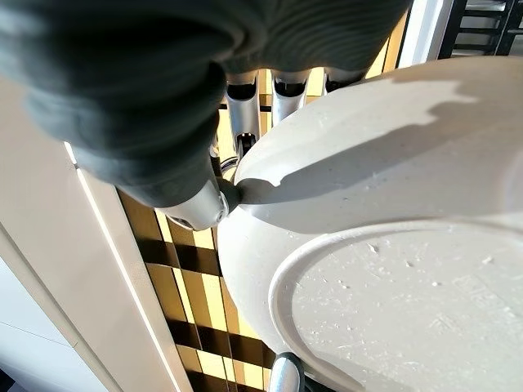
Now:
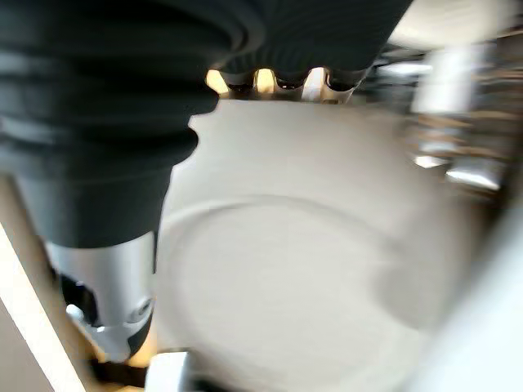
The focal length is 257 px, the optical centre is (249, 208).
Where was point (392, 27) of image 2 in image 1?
on the gripper
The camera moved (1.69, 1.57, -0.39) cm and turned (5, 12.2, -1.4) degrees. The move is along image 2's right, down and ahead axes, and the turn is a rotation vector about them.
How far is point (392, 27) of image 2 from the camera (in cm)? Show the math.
Same point in image 1: it moves with the camera, so can't triangulate
Depth by eye: about 6.0 cm
